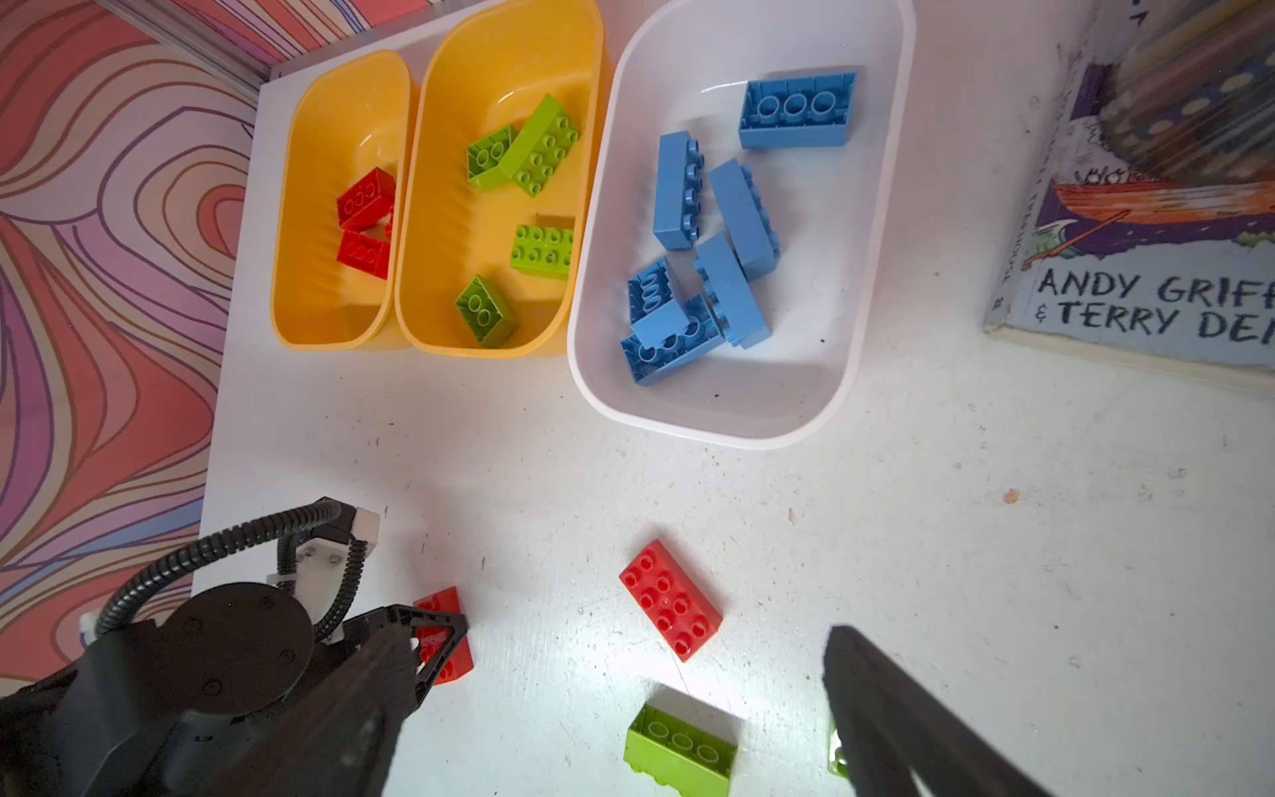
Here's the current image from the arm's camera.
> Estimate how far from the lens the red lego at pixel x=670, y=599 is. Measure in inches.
That's 11.3in.
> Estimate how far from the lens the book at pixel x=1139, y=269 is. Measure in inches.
That's 8.1in.
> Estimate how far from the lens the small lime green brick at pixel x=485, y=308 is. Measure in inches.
That's 14.5in.
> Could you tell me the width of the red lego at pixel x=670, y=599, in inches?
1.4in or so.
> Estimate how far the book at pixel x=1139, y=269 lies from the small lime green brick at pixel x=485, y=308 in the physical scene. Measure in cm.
I'd say 38.4cm.
